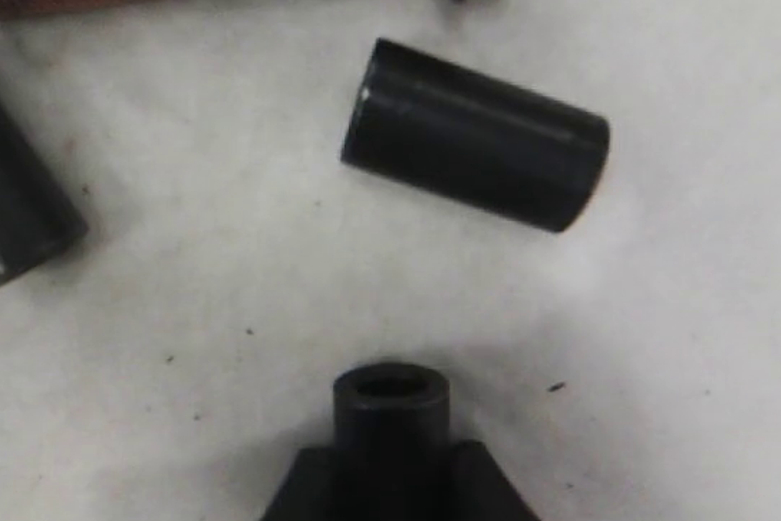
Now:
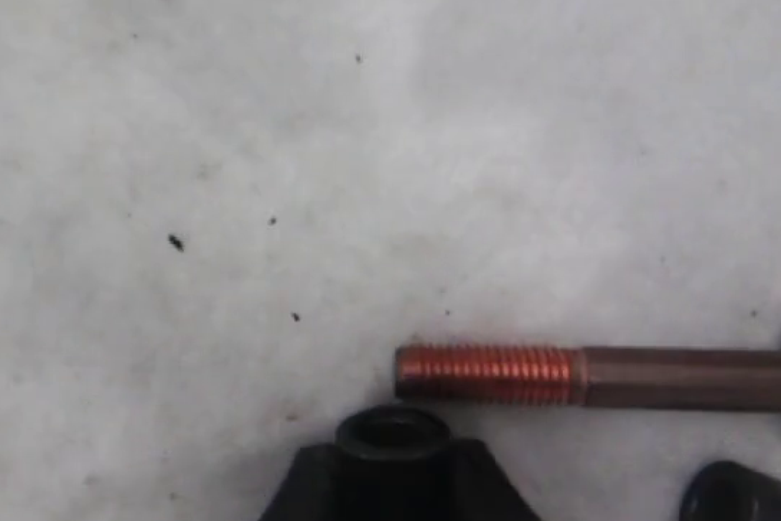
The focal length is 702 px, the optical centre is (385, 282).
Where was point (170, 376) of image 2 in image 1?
out of view
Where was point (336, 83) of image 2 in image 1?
out of view
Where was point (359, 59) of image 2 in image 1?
out of view
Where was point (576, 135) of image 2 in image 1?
out of view
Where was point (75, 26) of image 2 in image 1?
out of view
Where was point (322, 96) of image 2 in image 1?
out of view
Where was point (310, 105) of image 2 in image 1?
out of view
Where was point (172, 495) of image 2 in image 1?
out of view
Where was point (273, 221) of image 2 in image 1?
out of view
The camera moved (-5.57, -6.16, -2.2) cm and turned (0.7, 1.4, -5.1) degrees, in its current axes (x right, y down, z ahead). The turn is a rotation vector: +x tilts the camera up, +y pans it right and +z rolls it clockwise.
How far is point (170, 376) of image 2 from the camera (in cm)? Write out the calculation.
Match in image 1: out of view, so can't triangulate
Estimated depth ≈ 11.1 cm
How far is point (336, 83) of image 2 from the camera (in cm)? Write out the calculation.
Match in image 1: out of view, so can't triangulate
Estimated depth ≈ 10.3 cm
